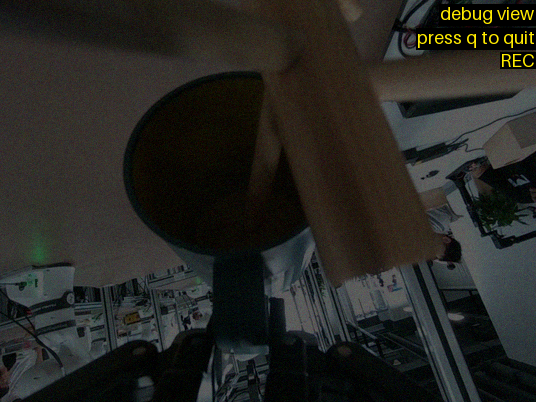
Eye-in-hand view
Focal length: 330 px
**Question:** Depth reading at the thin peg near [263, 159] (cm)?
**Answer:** about 10.9 cm

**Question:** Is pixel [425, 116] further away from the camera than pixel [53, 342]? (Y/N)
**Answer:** N

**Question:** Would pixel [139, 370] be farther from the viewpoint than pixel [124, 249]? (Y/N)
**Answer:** N

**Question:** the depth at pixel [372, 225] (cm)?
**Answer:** about 6.3 cm

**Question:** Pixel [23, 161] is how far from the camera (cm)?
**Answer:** about 48.8 cm

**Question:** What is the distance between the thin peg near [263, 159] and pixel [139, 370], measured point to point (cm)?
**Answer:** about 8.0 cm

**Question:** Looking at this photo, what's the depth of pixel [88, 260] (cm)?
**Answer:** about 113.8 cm

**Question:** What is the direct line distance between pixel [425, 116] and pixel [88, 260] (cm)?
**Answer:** about 115.1 cm

